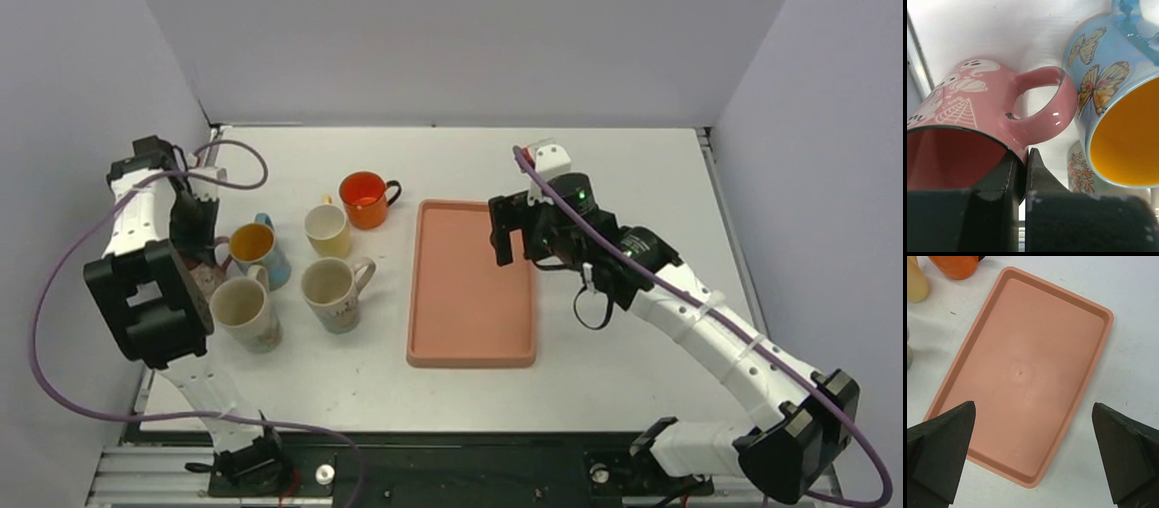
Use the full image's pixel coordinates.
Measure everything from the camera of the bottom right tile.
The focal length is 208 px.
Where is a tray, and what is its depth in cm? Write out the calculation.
Location: (1023, 371)
Edge pixels: (975, 463), (1064, 289)
Size in the image = √((1064 − 975)² + (463 − 289)²) = 195 px
Actual size ≈ 34.1 cm
Distance = focal length × actual size / size in the image = 208 × 34.1 / 195 = 36.4 cm
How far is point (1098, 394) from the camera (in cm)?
37.7
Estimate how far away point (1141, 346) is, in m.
0.38
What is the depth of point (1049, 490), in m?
0.36
